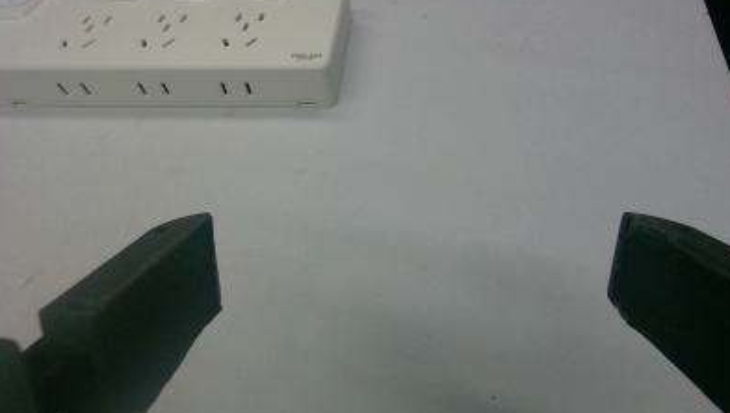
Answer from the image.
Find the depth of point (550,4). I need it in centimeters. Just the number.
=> 25.7
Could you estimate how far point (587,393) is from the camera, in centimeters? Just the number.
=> 12.6
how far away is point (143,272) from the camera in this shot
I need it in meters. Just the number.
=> 0.067
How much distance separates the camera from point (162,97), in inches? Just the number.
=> 8.4
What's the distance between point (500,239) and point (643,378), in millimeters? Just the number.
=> 64
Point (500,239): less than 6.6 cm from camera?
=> No
